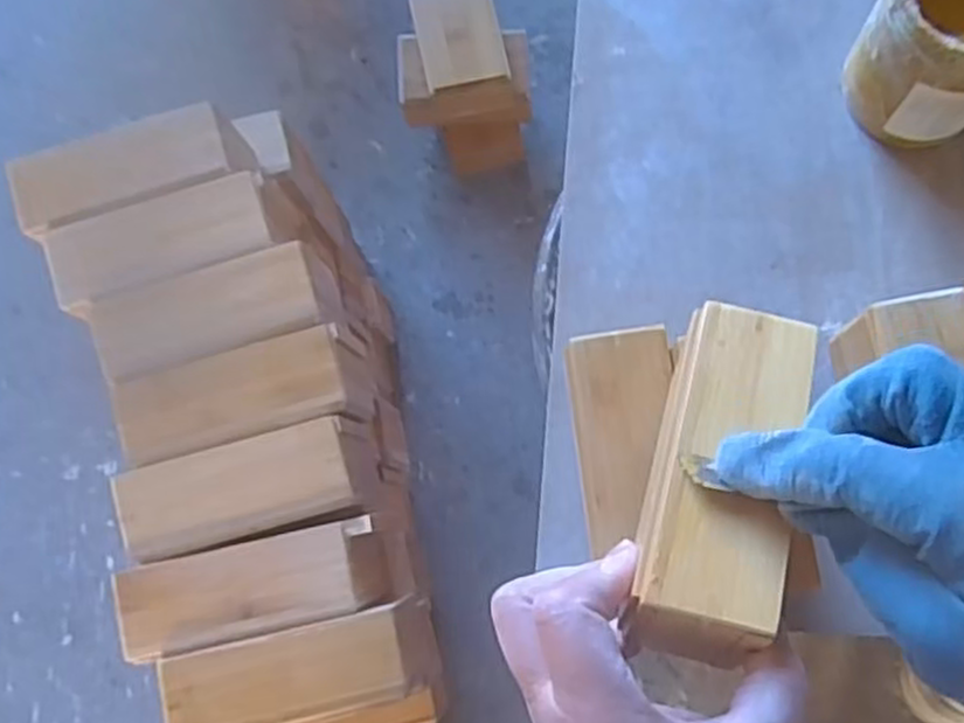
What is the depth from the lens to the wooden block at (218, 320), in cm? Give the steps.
Opposite edges: (94, 344), (336, 274)
Real span parallel to the image plane: about 15.4 cm
Apparent span = sqrt((336 - 94)^2 + (344 - 274)^2) = 252 px
Focal length: about 880 px
Depth = focal length * real span / apparent span = 880 * 15.4 / 252 = 53.8 cm
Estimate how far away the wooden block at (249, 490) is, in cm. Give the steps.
Opposite edges: (116, 519), (379, 456)
Real span parallel to the image plane: about 15.7 cm
Apparent span = sqrt((379 - 116)^2 + (519 - 456)^2) = 270 px
Depth = focal length * real span / apparent span = 880 * 15.7 / 270 = 51.2 cm
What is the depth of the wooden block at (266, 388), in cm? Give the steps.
Opposite edges: (116, 425), (388, 371)
Real span parallel to the image plane: about 16.5 cm
Apparent span = sqrt((388 - 116)^2 + (425 - 371)^2) = 277 px
Depth = focal length * real span / apparent span = 880 * 16.5 / 277 = 52.4 cm
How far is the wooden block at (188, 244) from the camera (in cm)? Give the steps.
Opposite edges: (51, 279), (285, 193)
Real span parallel to the image plane: about 15.3 cm
Apparent span = sqrt((285 - 51)^2 + (279 - 193)^2) = 249 px
Depth = focal length * real span / apparent span = 880 * 15.3 / 249 = 54.1 cm
